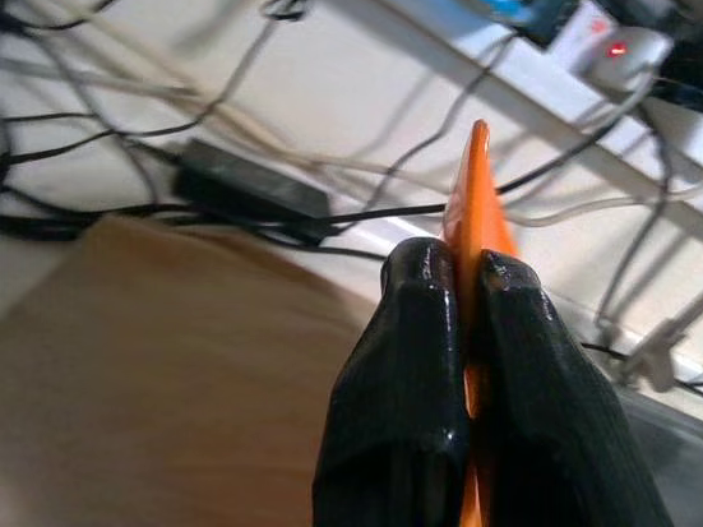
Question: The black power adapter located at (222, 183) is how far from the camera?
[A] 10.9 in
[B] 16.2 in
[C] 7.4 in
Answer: B

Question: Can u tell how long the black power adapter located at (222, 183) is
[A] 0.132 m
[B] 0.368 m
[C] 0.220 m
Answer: A

